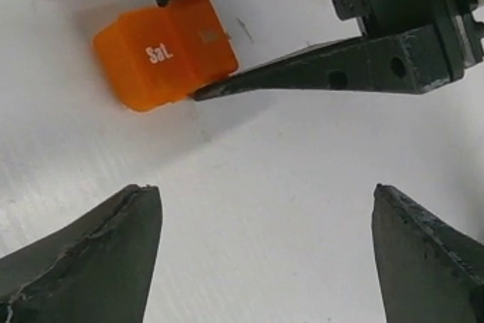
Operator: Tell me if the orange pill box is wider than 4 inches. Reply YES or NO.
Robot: NO
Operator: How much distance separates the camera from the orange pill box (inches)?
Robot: ~8.9 inches
